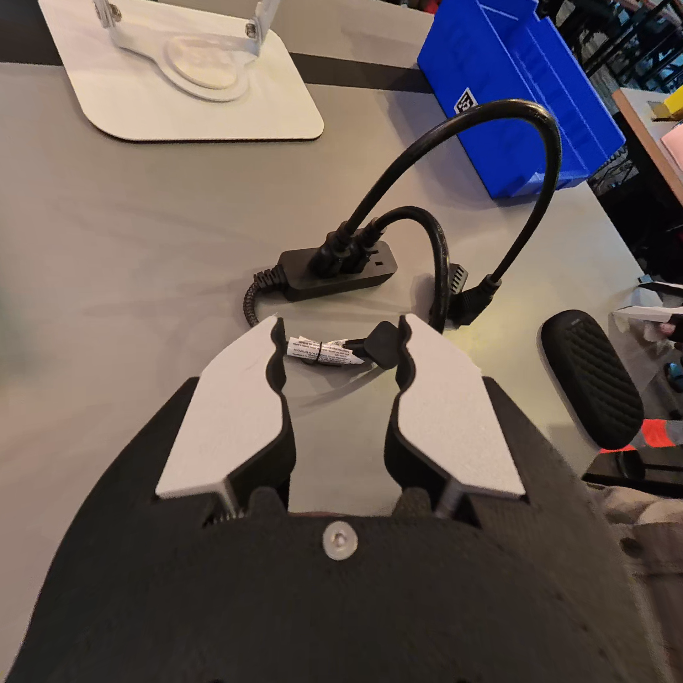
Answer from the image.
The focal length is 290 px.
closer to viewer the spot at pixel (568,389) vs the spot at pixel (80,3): The spot at pixel (80,3).
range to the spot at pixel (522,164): 38.1cm.
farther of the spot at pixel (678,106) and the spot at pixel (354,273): The spot at pixel (678,106).
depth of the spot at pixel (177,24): 28.2cm.
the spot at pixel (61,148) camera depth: 21.0cm.
